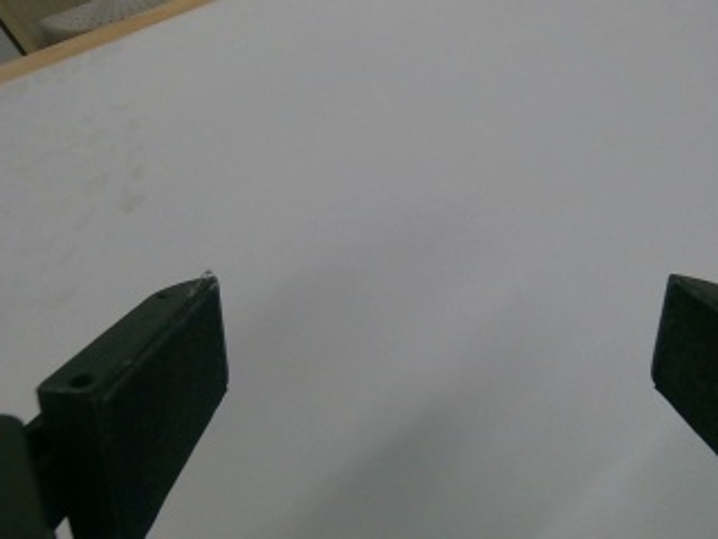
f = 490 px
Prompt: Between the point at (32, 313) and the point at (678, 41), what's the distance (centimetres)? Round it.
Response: ~34 centimetres.

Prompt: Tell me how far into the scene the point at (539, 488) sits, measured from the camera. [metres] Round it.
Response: ~0.13 metres.

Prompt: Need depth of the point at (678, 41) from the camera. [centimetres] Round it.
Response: ~26 centimetres.

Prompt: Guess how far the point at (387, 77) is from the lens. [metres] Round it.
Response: ~0.27 metres.

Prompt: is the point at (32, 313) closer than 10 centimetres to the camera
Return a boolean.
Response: False

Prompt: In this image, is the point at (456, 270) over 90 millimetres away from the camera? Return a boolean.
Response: True

